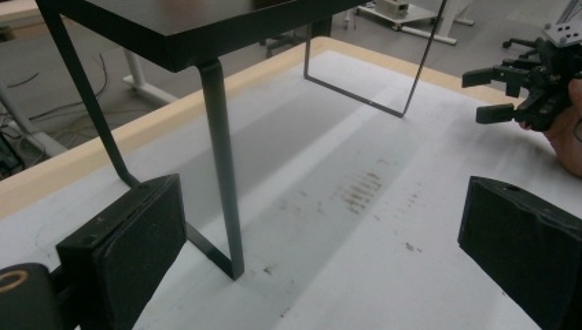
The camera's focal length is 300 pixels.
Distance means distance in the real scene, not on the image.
dist the spot at (302, 314) to the spot at (406, 171): 230 mm
camera range to the spot at (428, 143): 434 mm
measured distance the spot at (525, 15) to the spot at (437, 81): 4000 mm
how much farther the spot at (269, 85) is than the spot at (406, 171): 146 mm
sensor-to-spot at (437, 81) distance: 601 mm
d_depth(the spot at (525, 15), the spot at (162, 85)): 1625 mm
viewer distance to the spot at (302, 314): 251 mm
